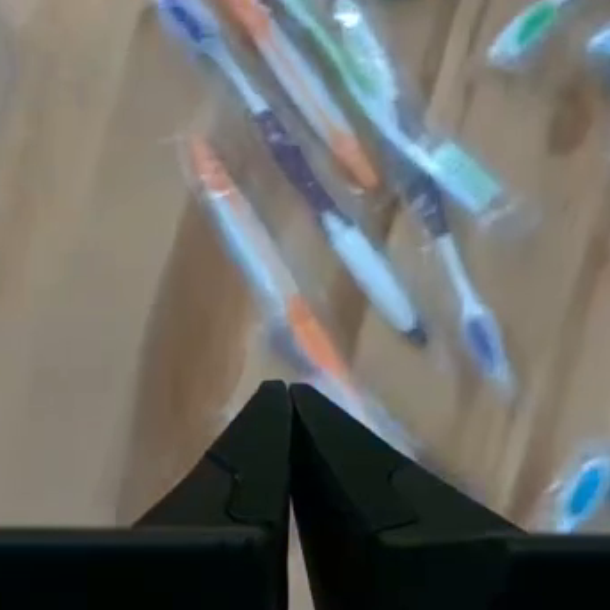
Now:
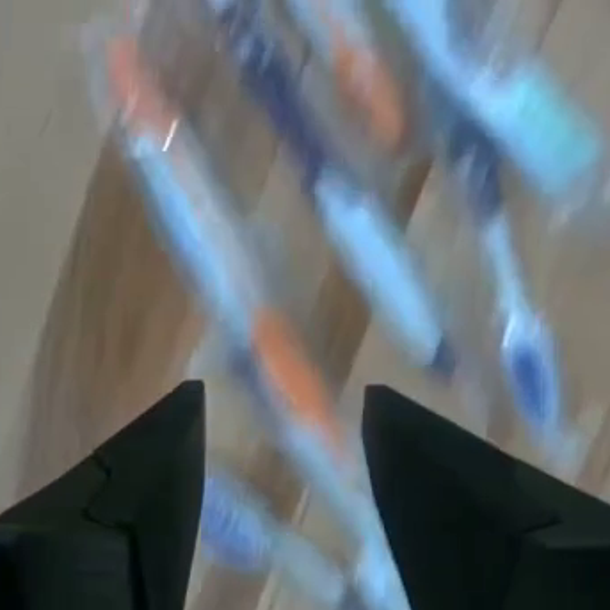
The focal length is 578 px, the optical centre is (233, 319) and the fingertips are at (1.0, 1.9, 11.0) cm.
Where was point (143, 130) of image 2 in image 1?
[211, 188]
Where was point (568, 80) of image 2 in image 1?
[482, 150]
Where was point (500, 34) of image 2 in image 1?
[432, 124]
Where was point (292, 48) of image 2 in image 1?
[304, 135]
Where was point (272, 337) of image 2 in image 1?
[301, 318]
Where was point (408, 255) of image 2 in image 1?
[388, 261]
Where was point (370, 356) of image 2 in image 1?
[369, 332]
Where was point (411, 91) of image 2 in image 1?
[380, 161]
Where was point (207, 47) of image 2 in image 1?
[250, 140]
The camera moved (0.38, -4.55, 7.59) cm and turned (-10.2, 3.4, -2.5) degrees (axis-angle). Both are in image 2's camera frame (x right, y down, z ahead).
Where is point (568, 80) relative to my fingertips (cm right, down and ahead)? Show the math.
In image 1: (482, 150)
Lens distortion: small
Corrected for the turn = (482, 150) rotated by (10.2, -3.4, 2.5) degrees = (468, 48)
Disparity in x = 468 - 568 = -100 px
Pixels from centre = 468 - 233 = 235 px
Depth = (focal length * move right - pixels from centre * move ahead) / disparity = (578 * 0.38 - 235 * 7.59) / (-100) = (219.64 - 1783.65) / (-100) = -1564.01 / (-100) = 15.6 cm
Right of the camera: about 9.2 cm
Down from the camera: about -6.5 cm
From the fingertips = (right, down, depth) - fingertips = (9.2, -6.5, 15.6) - (1.0, 1.9, 11.0) = (8.2, -8.4, 4.6) cm
If I closed now, would that point be between the fingertips? no
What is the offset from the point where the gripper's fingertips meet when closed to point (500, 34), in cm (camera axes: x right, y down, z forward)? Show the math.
In image 1: (432, 124)
Lens distortion: small
Corrected for the turn = (432, 124) rotated by (10.2, -3.4, 2.5) degrees = (419, 15)
Disparity in x = 419 - 500 = -81 px
Pixels from centre = 419 - 233 = 186 px
Depth = (focal length * move right - pixels from centre * move ahead) / disparity = (578 * 0.38 - 186 * 7.59) / (-81) = (219.64 - 1411.74) / (-81) = -1192.1 / (-81) = 14.7 cm
Right of the camera = (x - centre x) * depth / focal length = (500 - 233) * 14.7 / 578 = 6.8 cm
Down from the camera = (y - centre y) * depth / focal length = (34 - 319) * 14.7 / 578 = -7.2 cm
From the fingertips = (right, down, depth) - fingertips = (6.8, -7.2, 14.7) - (1.0, 1.9, 11.0) = (5.8, -9.1, 3.7) cm
If I closed now, would that point be between the fingertips? no
